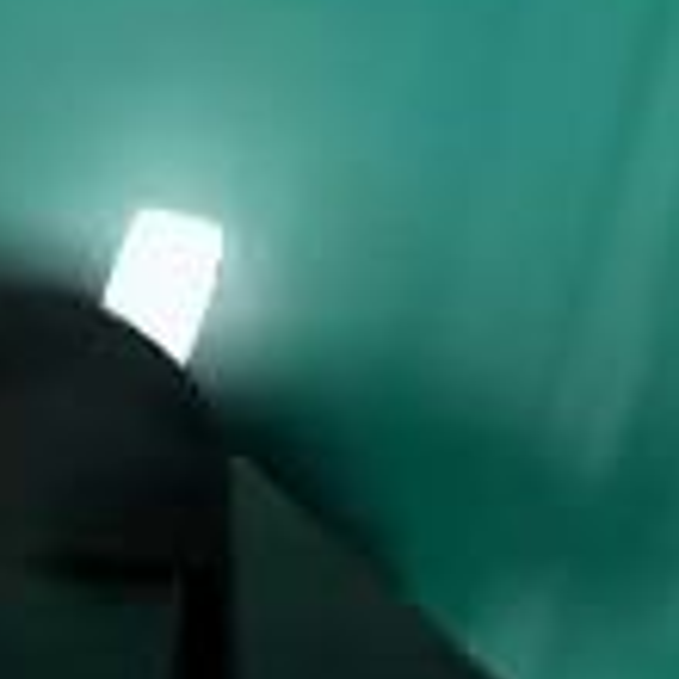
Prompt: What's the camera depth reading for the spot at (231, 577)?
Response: Approximately 13.4 centimeters

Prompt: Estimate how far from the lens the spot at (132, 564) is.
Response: Approximately 13.0 centimeters

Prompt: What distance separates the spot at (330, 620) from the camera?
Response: Approximately 12.0 centimeters

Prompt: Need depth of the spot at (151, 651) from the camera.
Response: Approximately 11.8 centimeters

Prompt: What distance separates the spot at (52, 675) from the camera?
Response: Approximately 10.8 centimeters

